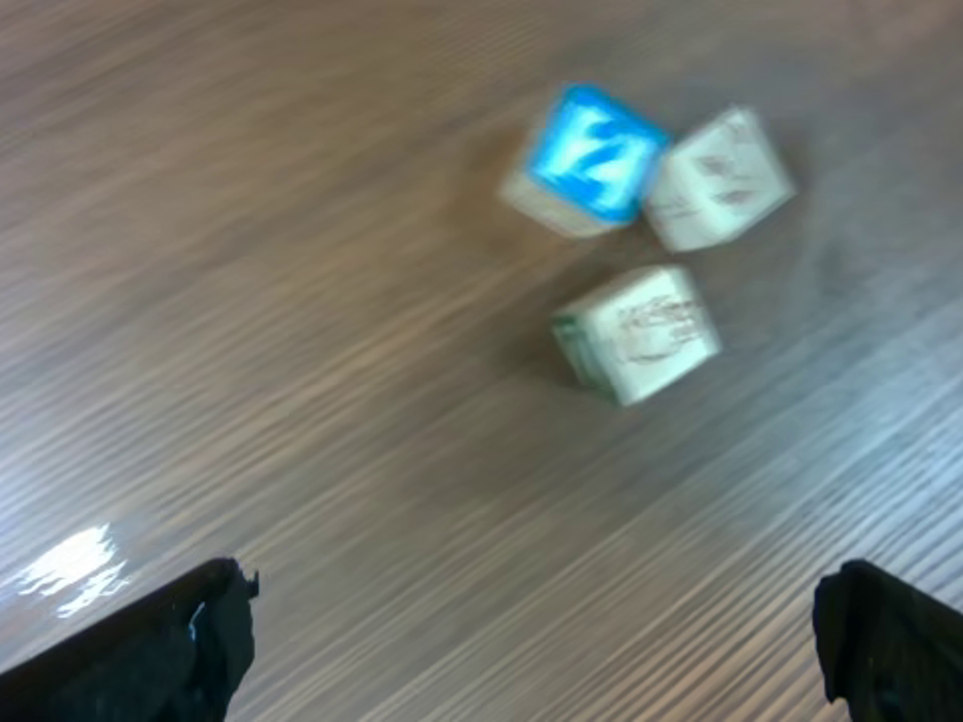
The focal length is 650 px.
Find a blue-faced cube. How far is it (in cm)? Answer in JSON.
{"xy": [592, 155], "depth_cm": 17.4}
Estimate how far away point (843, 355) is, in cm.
23.7
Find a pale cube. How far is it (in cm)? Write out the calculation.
Pixel: (719, 181)
Endpoints: (652, 227), (771, 145)
Apparent size = √((771 - 652)² + (227 - 145)²) = 145 px
True size ≈ 4.4 cm
Distance from the camera = focal length × true size / apparent size = 650 × 4.4 / 145 = 19.7 cm
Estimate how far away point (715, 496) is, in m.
0.23
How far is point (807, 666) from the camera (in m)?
0.24
